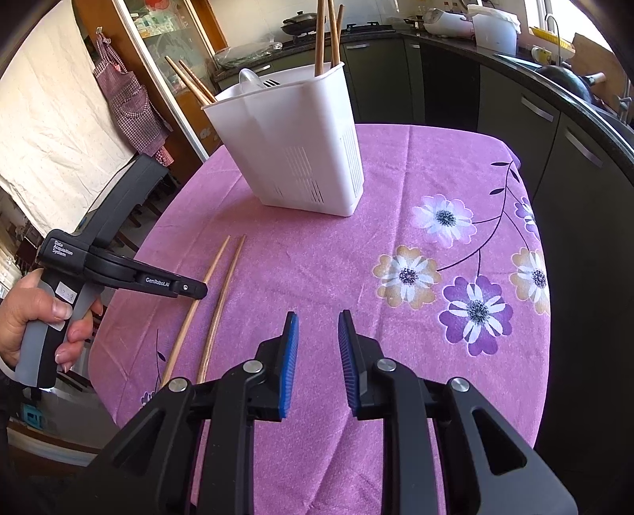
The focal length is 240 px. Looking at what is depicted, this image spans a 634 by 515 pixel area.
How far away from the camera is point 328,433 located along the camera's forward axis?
155mm

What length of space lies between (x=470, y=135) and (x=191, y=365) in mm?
509

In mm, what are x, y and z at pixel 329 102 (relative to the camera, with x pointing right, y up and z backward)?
(12, 123, -160)

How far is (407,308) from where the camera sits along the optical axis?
7.68 inches

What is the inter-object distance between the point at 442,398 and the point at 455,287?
15.2 centimetres

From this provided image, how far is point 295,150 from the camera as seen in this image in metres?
0.208

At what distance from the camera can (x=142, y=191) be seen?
0.145 m

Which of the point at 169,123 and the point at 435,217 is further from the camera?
the point at 169,123

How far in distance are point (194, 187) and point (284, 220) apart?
10.06 inches

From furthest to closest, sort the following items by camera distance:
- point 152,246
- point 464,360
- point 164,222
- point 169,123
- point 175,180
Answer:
1. point 175,180
2. point 169,123
3. point 164,222
4. point 152,246
5. point 464,360

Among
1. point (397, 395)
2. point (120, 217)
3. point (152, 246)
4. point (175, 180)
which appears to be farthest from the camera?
point (175, 180)

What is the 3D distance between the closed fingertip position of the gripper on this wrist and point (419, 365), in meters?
0.100

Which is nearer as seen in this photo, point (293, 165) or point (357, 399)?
point (357, 399)

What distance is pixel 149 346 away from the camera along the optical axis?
0.246m

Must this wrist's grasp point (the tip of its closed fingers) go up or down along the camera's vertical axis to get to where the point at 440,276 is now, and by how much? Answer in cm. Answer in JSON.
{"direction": "up", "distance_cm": 2.3}

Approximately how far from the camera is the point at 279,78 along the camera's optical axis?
19.8 cm

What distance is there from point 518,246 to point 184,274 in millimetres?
403

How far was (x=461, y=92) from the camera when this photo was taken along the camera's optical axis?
70.5 centimetres

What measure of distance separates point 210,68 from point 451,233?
185.7 centimetres

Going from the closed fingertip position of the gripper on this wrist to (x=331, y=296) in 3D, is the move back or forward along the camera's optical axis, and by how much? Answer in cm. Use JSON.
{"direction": "forward", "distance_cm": 9.3}

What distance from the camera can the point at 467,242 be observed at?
0.211 meters

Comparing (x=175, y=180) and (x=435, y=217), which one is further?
(x=175, y=180)

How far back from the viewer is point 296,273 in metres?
0.247

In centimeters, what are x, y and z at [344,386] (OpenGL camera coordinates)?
(2.3, -9.9, -17.4)

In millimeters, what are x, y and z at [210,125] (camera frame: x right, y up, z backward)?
(-646, 842, -1243)

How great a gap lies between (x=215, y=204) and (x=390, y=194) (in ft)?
0.867

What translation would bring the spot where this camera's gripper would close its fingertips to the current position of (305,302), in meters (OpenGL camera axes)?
(-0.009, -0.001, -0.097)
